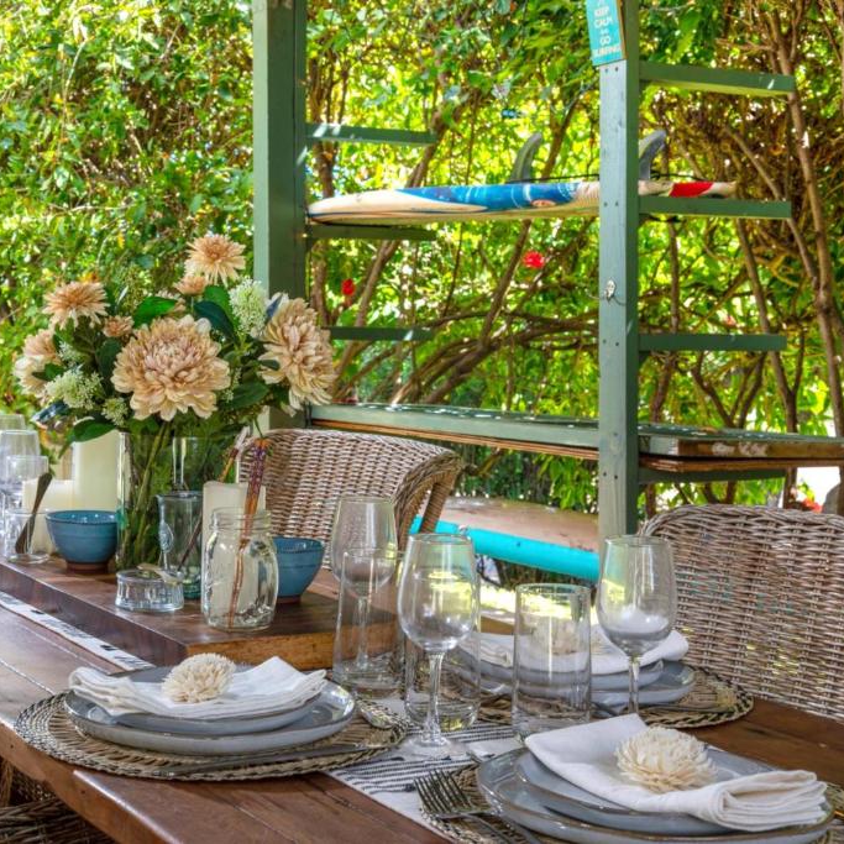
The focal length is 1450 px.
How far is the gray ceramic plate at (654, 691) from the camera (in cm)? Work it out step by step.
Opposite edges: (592, 700), (695, 675)
Actual span ~ 10.8 cm
Span in pixels = sqrt((695 - 592)**2 + (700 - 675)**2) = 106 px
Distance from the camera = focal length * actual span / span in pixels = 1450 * 10.8 / 106 = 147.7 cm
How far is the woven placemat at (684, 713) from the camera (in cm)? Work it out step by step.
Opposite edges: (485, 699), (752, 699)
Actual span ~ 27.2 cm
Span in pixels = 752 - 485 = 267 px
Distance from the camera = focal length * actual span / span in pixels = 1450 * 27.2 / 267 = 147.7 cm
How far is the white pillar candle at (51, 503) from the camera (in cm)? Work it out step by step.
Opposite edges: (53, 478), (53, 552)
Actual span ~ 11.4 cm
Span in pixels = 552 - 478 = 74 px
Distance from the camera = focal length * actual span / span in pixels = 1450 * 11.4 / 74 = 223.4 cm
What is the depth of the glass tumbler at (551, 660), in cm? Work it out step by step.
Opposite edges: (550, 583), (546, 731)
Actual span ~ 12.9 cm
Span in pixels = sqrt((550 - 546)**2 + (731 - 583)**2) = 148 px
Distance from the camera = focal length * actual span / span in pixels = 1450 * 12.9 / 148 = 126.4 cm
